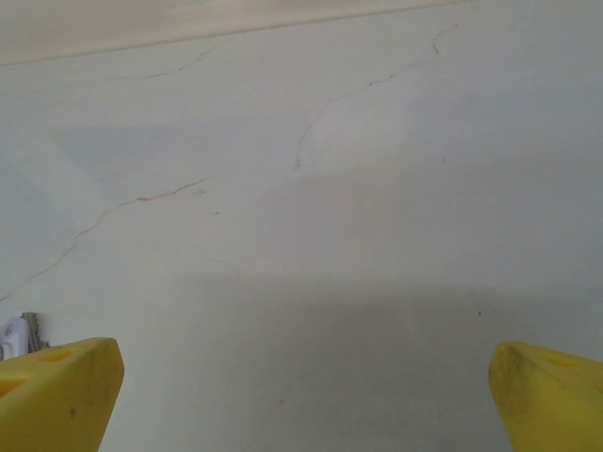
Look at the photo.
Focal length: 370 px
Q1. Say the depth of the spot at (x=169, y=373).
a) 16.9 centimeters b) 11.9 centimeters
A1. a

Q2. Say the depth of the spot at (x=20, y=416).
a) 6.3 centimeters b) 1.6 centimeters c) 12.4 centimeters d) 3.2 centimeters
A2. a

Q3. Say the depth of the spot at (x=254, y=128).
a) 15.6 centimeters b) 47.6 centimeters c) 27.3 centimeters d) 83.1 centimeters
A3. c

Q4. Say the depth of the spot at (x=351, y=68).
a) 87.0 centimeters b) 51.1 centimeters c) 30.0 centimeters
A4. c

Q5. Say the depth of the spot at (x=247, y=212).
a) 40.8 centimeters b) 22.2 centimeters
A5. b

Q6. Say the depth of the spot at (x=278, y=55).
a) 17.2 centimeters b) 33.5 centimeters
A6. b

